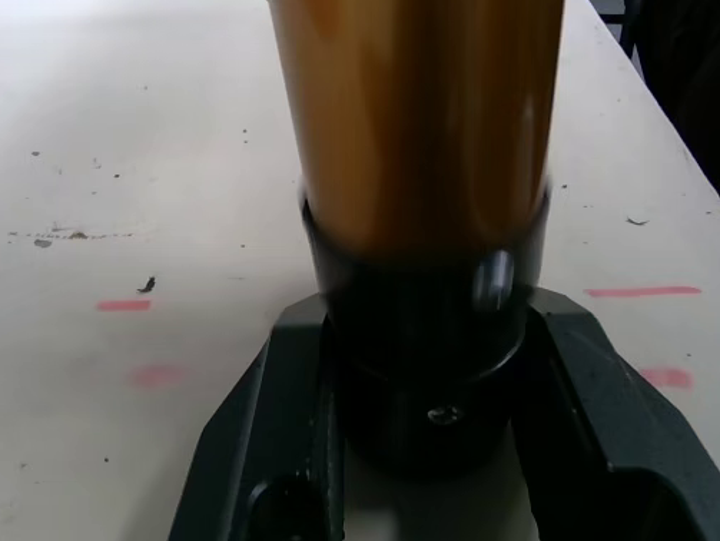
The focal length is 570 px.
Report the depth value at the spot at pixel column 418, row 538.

The spot at pixel column 418, row 538 sits about 8.3 cm away.

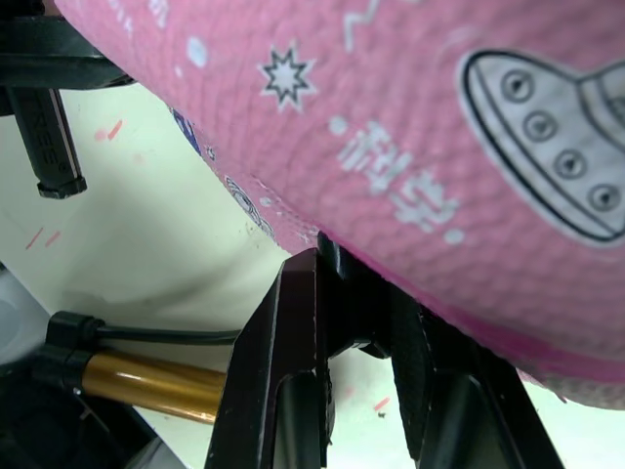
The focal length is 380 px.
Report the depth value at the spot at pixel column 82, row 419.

The spot at pixel column 82, row 419 sits about 37.4 cm away.

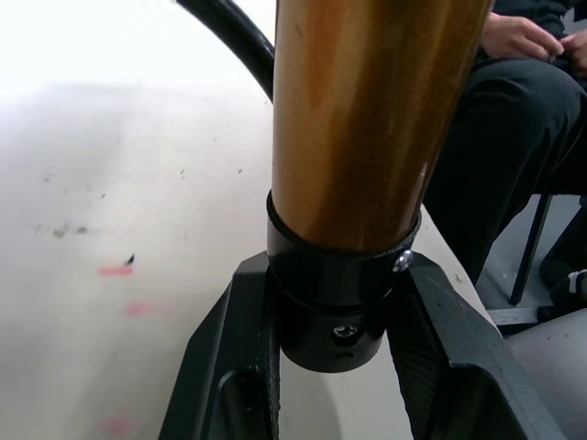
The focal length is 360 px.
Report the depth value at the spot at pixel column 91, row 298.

The spot at pixel column 91, row 298 sits about 11.7 cm away.

